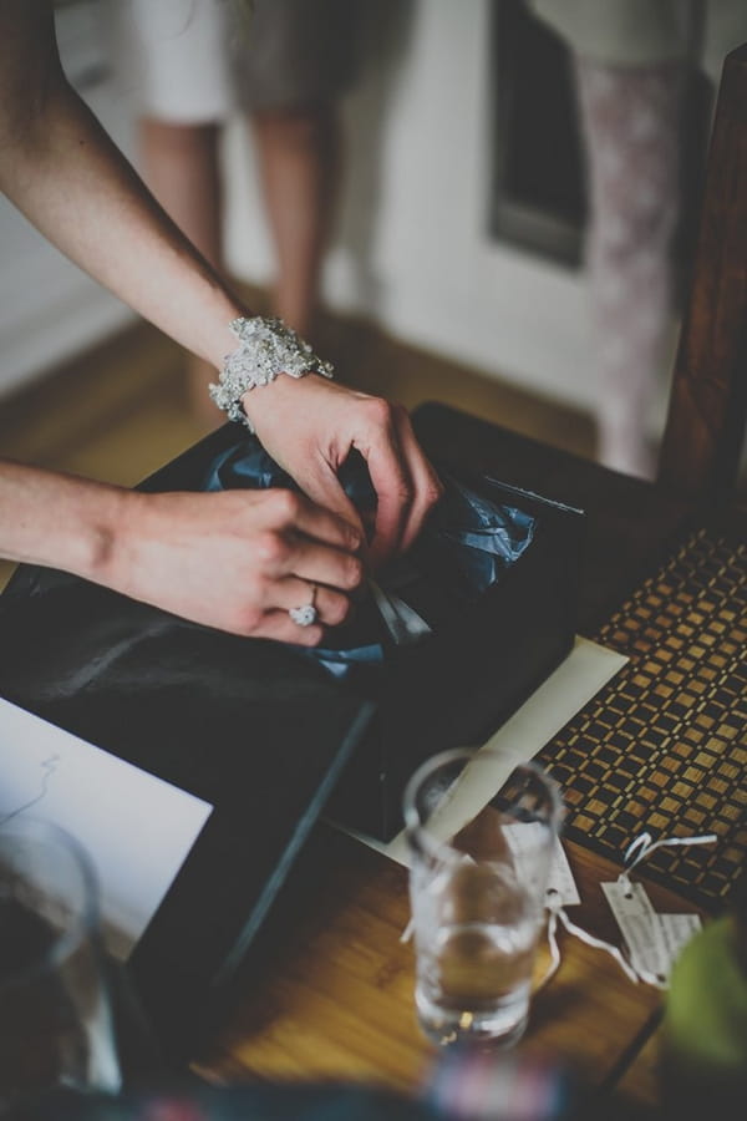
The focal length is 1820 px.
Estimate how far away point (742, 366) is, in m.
0.986
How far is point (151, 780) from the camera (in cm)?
77.8
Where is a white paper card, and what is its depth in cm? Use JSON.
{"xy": [519, 737], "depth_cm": 85.4}
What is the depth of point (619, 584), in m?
0.946
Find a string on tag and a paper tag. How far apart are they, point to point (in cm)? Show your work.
String on tag: at (623, 879), depth ≈ 78.7 cm
Paper tag: at (639, 929), depth ≈ 76.9 cm
Gap in the image plane ≈ 1.9 cm
Depth gap = 78.7 - 76.9 = 1.8 cm
Distance = √(gap in the image plane² + depth gap²) = √(1.9² + 1.8²) = 2.6 cm
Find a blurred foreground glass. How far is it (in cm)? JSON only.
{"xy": [477, 892], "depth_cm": 75.1}
